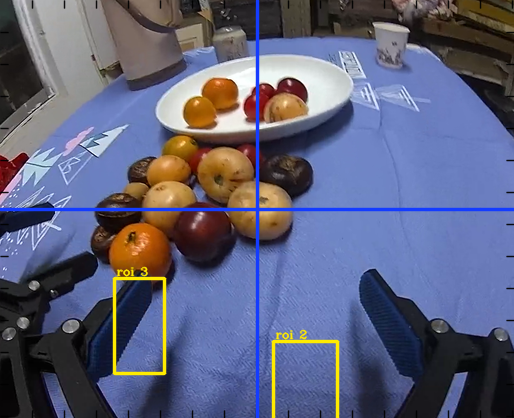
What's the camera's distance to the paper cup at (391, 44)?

13.6 in.

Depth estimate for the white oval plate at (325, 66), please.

12.8 in.

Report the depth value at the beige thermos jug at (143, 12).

14.8 in.

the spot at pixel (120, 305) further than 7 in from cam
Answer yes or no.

No.

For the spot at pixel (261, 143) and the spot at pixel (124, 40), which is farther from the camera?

The spot at pixel (124, 40).

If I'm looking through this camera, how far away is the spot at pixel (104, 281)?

6.9 in.

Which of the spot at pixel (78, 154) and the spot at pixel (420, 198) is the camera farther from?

The spot at pixel (78, 154).

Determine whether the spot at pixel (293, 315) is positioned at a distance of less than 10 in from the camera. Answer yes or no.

Yes.

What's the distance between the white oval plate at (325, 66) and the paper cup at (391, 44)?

6.7 in.

